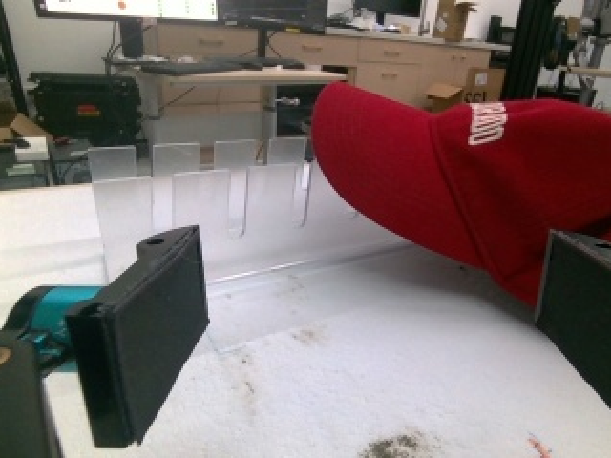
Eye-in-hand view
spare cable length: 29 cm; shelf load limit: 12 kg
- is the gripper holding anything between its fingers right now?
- no, it looks empty
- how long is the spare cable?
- 29 cm
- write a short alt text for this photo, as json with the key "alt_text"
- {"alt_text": "a robot gripper's view of a white work surface with a clear slotted plastic rack and headwear, with desks in the background"}
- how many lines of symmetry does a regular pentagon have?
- a regular pentagon has five lines of symmetry.
- How far away does the spot at pixel <333, 298> sit from the point where this was shot? In m, please. Format: JSON
- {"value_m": 0.238}
- Out of the spot at pixel <52, 376> and the red cap at <539, 172>, which one is the farther away? Format: JSON
- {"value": "red cap at <539, 172>"}
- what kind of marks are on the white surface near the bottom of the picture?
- dark, dirt-like smudges
